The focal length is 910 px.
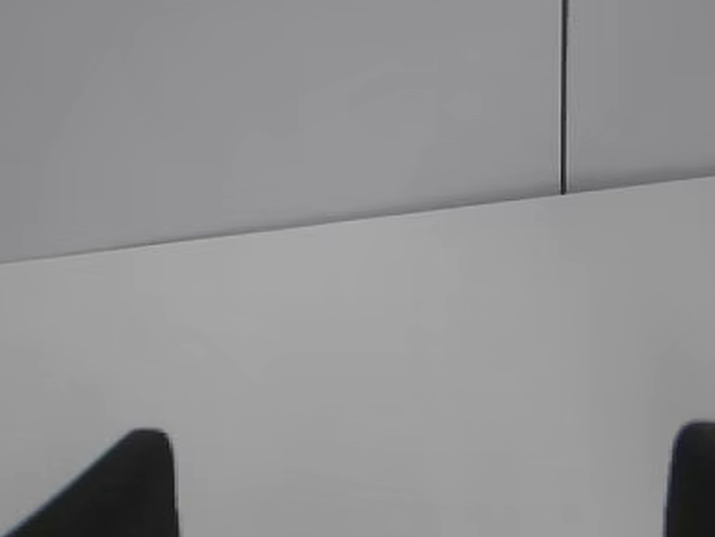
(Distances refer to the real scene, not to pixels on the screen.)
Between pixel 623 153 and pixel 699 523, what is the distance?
0.51 meters

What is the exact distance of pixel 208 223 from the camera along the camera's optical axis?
0.61 m

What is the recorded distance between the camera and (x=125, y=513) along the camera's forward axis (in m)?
0.10

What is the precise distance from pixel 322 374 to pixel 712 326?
20.7 cm

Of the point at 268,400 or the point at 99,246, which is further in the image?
the point at 99,246

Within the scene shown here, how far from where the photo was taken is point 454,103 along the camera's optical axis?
55.9 cm

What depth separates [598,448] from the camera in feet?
1.40

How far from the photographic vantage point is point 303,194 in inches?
23.57

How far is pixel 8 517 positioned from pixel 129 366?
0.10 m

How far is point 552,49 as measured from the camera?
537mm

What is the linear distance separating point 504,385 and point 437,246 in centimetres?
12.2

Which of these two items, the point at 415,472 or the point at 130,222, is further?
the point at 130,222

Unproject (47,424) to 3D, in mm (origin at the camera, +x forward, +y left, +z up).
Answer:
(495, 162, -81)

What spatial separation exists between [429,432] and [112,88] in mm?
280

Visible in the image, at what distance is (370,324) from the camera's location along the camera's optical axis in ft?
1.69

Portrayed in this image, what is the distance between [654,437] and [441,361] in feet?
0.38

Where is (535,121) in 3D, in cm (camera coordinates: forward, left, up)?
(56.9, -11.3, 9.3)

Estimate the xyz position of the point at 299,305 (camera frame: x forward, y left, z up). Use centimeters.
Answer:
(53.7, 3.4, -2.2)

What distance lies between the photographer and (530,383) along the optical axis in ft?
1.52

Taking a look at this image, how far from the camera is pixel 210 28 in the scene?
52.7 cm
